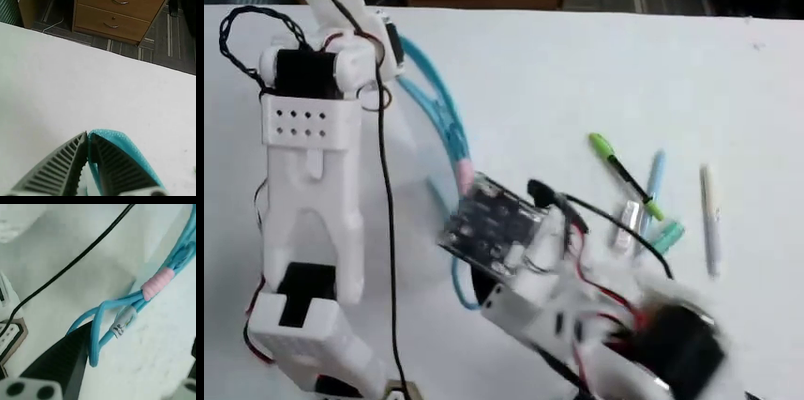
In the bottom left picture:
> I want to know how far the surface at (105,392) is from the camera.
Somewhere near 12.0 inches.
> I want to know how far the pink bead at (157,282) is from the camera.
Somewhere near 6.9 inches.
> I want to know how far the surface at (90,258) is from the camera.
Somewhere near 14.9 inches.
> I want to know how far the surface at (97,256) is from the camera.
Somewhere near 15.1 inches.
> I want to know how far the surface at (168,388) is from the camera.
Somewhere near 12.7 inches.
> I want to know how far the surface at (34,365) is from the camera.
Somewhere near 3.6 inches.
